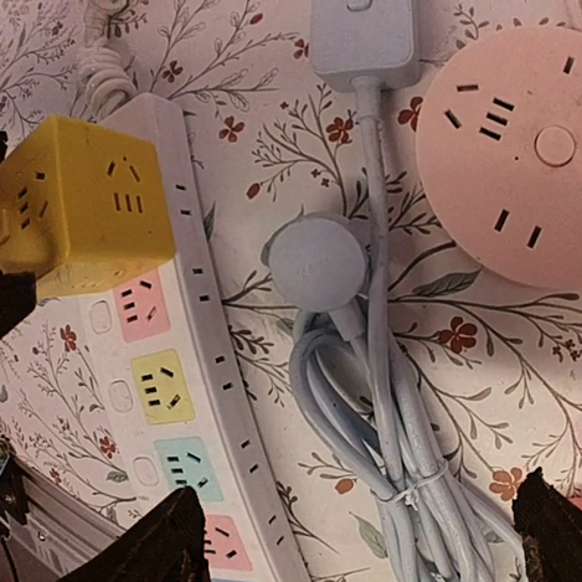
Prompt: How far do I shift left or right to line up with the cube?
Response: left: 0.099 m

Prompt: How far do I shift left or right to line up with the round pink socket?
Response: right: 0.067 m

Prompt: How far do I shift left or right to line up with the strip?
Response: left: 0.064 m

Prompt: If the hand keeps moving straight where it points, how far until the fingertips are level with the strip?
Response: 0.083 m

